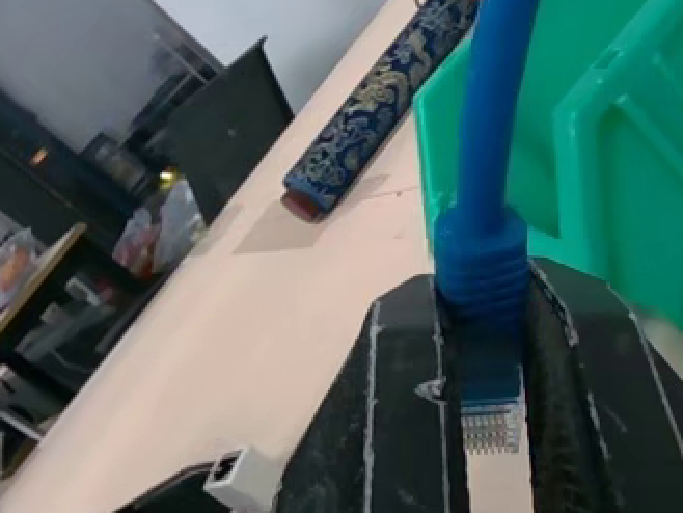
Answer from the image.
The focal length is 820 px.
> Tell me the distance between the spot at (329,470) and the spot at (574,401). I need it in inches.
0.8 inches
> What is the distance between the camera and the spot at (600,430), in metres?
0.064 metres
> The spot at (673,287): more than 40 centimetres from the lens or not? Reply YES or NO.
NO
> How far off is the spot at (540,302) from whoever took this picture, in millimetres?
83 millimetres
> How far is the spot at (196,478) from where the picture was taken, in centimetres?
31.1 centimetres
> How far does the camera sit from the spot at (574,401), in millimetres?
69 millimetres
